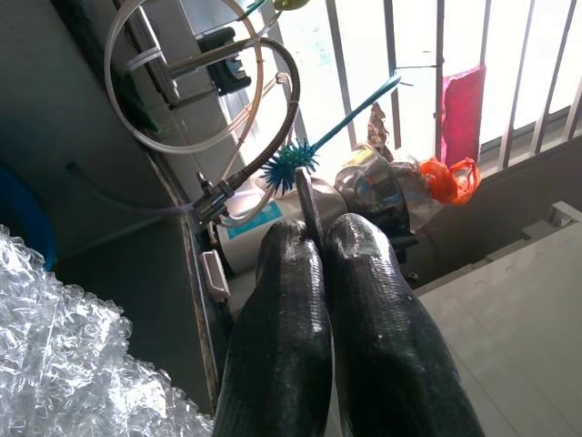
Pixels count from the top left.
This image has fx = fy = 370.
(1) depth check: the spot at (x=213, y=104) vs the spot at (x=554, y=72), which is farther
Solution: The spot at (x=554, y=72)
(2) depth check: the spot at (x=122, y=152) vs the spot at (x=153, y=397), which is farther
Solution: The spot at (x=122, y=152)
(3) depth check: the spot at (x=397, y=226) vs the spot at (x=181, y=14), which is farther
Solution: The spot at (x=397, y=226)
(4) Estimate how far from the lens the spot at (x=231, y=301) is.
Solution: 563 millimetres
